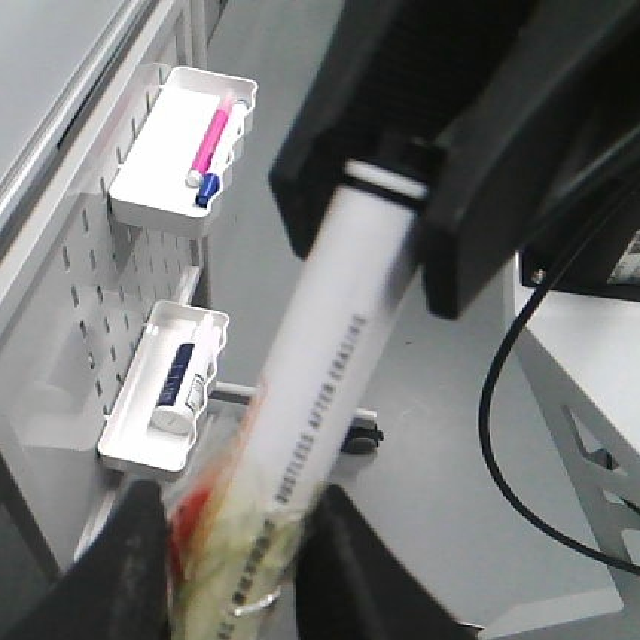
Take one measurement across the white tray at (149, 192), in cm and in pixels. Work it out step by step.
Real size ≈ 9.2 cm
Opposite edges: (140, 133), (232, 168)
Apparent size = √((232 − 140)² + (168 − 133)²) = 98 px
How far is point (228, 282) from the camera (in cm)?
163.8
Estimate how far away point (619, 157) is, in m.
0.105
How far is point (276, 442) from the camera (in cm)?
10.0
